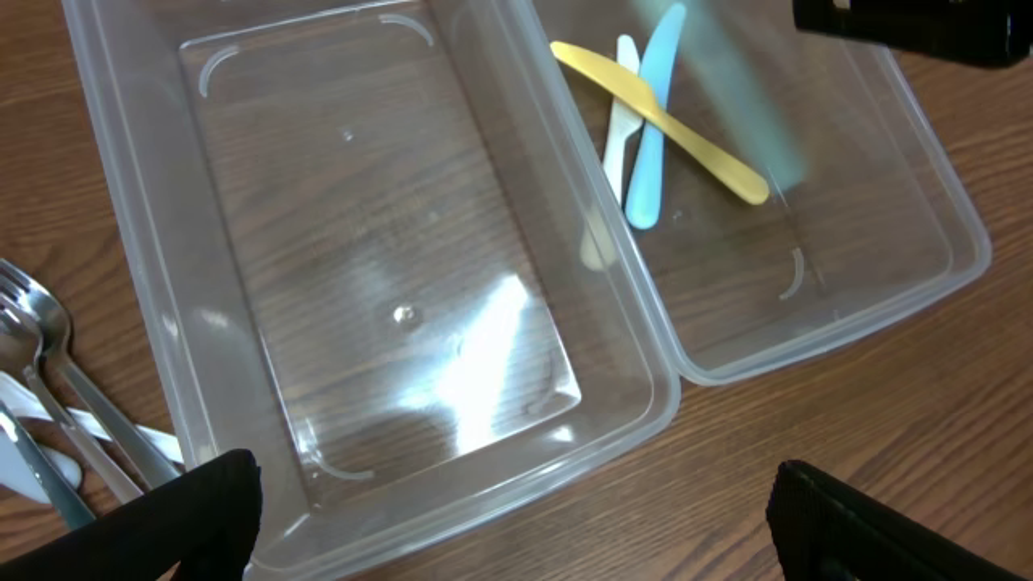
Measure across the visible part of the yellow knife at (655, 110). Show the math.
Physical span ≈ 16.9 cm
Edges: (566, 43), (768, 196)
Apparent span = √((768 − 566)² + (196 − 43)²) = 253 px
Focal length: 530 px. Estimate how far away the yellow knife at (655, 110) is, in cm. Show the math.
Depth = focal length × physical span ÷ apparent span = 530 × 16.9 ÷ 253 = 35.4 cm
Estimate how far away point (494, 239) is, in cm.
32.3
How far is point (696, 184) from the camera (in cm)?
35.4
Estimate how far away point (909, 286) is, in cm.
27.0
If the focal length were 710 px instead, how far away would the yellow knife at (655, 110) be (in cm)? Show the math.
Depth = focal length × physical span ÷ apparent span = 710 × 16.9 ÷ 253 = 47.4 cm
